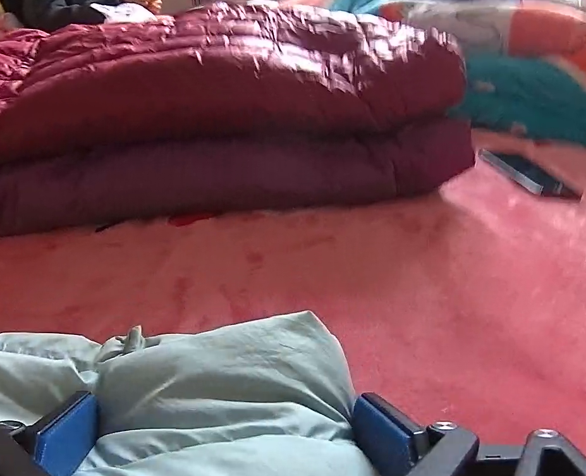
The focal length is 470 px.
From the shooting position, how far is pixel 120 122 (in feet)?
1.155

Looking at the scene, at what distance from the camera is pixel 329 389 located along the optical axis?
13.1 centimetres

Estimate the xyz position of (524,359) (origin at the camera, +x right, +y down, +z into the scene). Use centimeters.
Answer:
(13.0, 6.2, 23.1)

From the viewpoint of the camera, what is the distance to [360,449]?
118 millimetres

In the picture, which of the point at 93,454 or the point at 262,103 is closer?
the point at 93,454

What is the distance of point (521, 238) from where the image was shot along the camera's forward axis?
35.8 centimetres

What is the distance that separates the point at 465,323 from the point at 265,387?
0.171 meters

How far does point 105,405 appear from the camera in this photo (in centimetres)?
12.7

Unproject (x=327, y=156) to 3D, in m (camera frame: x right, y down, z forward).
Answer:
(0.029, -0.068, 0.389)

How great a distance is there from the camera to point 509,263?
1.058ft

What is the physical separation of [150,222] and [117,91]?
4.51 inches

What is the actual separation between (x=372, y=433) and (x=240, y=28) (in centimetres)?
36.7

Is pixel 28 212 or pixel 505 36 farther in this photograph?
pixel 505 36

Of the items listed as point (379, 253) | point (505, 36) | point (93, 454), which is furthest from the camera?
point (505, 36)

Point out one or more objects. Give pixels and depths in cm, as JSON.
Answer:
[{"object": "folded maroon quilt", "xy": [187, 122], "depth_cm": 36.4}]

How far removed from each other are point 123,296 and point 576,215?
0.428 meters

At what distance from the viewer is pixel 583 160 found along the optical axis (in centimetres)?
63.6

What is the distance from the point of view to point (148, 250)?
1.136ft
